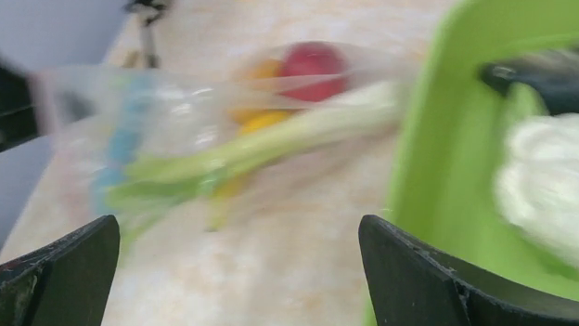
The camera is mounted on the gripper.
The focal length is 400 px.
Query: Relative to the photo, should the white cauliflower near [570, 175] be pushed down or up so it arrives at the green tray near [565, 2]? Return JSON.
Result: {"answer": "up"}
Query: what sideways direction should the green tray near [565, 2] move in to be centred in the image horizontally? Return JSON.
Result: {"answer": "left"}
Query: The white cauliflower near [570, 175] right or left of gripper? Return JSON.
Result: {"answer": "right"}
